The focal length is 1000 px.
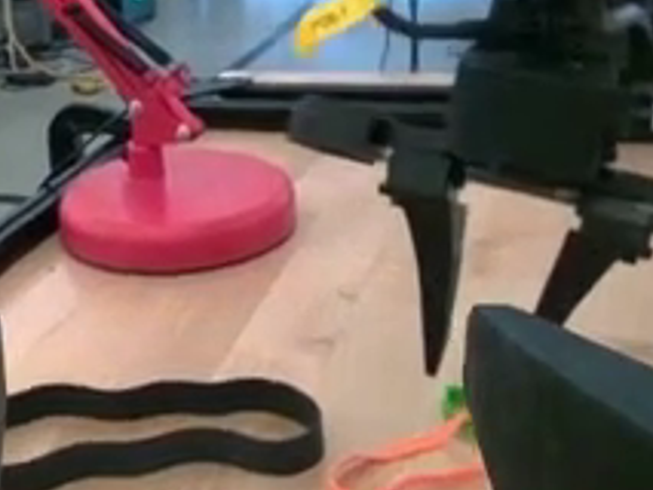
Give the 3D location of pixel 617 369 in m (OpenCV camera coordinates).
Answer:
(0.024, 0.010, 0.092)

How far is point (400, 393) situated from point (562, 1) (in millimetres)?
182

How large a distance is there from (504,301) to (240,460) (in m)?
0.183

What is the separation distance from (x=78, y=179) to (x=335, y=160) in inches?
7.36

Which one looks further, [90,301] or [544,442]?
[90,301]

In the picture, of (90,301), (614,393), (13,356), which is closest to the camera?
(614,393)

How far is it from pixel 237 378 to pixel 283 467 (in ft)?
0.174

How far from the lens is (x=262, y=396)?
425 mm

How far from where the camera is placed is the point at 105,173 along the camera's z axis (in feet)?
2.057

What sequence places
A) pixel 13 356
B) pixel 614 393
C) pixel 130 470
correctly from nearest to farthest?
pixel 614 393
pixel 130 470
pixel 13 356

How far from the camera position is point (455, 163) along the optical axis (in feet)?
1.293

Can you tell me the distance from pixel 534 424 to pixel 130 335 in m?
0.408

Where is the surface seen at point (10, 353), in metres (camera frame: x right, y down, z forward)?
(-0.154, 0.054, 0.472)

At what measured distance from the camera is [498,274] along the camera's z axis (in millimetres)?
545

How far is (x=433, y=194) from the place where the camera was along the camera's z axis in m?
0.387

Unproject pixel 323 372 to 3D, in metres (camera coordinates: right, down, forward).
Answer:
(-0.003, 0.056, 0.458)

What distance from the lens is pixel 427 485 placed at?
38.6 cm

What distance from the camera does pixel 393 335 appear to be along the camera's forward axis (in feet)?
1.599

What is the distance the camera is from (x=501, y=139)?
34.4 centimetres

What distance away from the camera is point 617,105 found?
32.6 cm

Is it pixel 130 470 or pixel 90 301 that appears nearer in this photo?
pixel 130 470

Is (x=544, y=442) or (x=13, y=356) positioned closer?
(x=544, y=442)

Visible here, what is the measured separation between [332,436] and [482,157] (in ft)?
0.441
